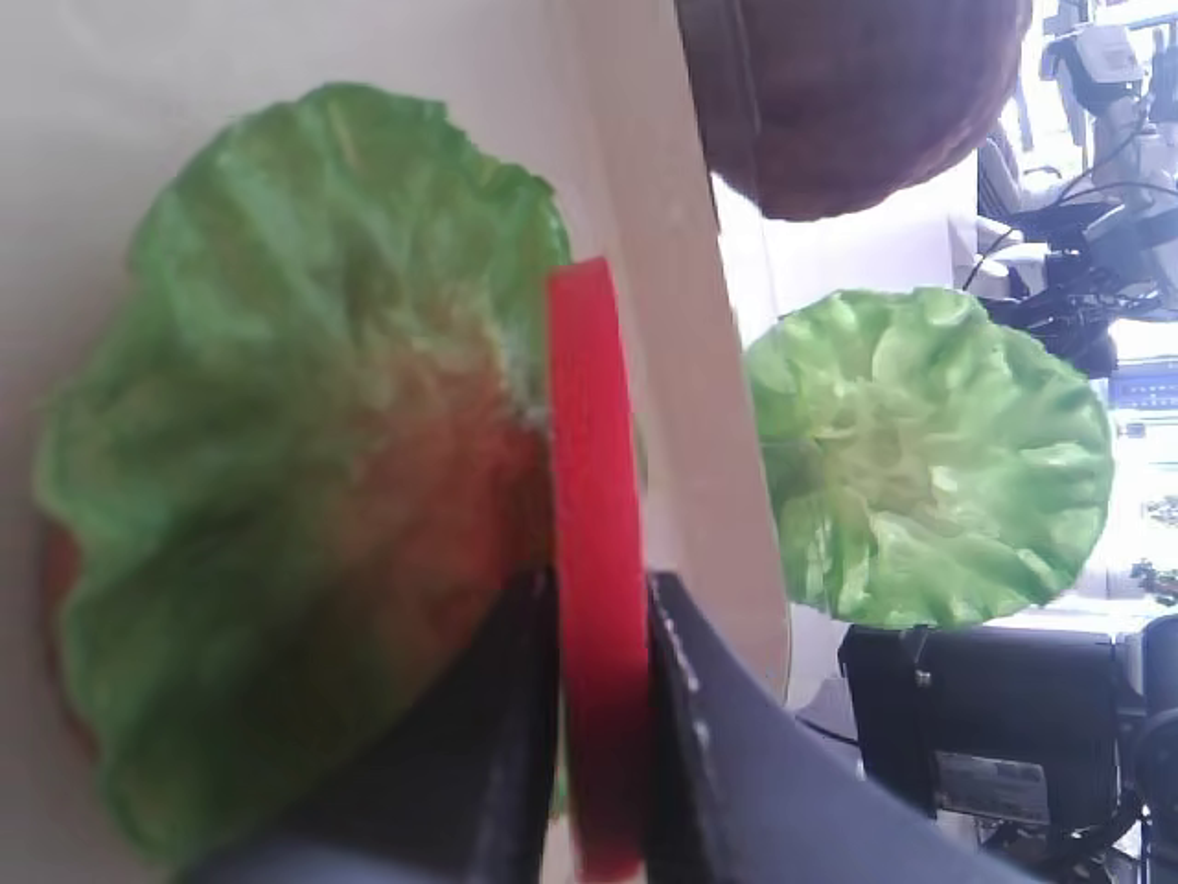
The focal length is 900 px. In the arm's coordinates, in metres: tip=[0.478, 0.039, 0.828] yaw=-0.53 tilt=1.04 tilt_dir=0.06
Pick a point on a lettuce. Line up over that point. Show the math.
Lettuce: pixel (278, 500)
Where the gripper would land: (445, 601)
Error right in the picture ~ -0.031 m
Error up in the picture ~ 0.015 m
Picture right, in the arm's axes = (cos(yaw), sin(yaw)) = (cos(-0.53), sin(-0.53)) = (0.863, -0.506)
Picture up, in the arm's axes = (-sin(yaw), cos(yaw)) = (0.506, 0.863)
Move = error right * picture right + error up * picture up = -0.031 * (0.863, -0.506) + 0.015 * (0.506, 0.863) = (-0.019, 0.029) m
Goal = tip + move = (0.478, 0.039) + (-0.019, 0.029) = (0.459, 0.068) m
Distance to move = sqrt((-0.019)**2 + 0.029**2) = 0.035 m
Lined up before moving (within 0.02 m)? 0.035 >= 0.02, so no
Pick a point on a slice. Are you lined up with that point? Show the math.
Slice: pixel (593, 479)
Where the gripper would land: (445, 601)
Error right in the picture ~ -0.029 m (measured in the arm's xy plane; from this camera angle, the point appears right of the landing spot)
Error up in the picture ~ 0.016 m
Picture right, in the arm's axes = (cos(yaw), sin(yaw)) = (cos(-0.53), sin(-0.53)) = (0.863, -0.506)
Picture up, in the arm's axes = (-sin(yaw), cos(yaw)) = (0.506, 0.863)
Move = error right * picture right + error up * picture up = -0.029 * (0.863, -0.506) + 0.016 * (0.506, 0.863) = (-0.017, 0.028) m
Goal = tip + move = (0.478, 0.039) + (-0.017, 0.028) = (0.461, 0.067) m
Distance to move = sqrt((-0.017)**2 + 0.028**2) = 0.033 m
Lined up (within 0.02 m)? 0.033 >= 0.02, so no
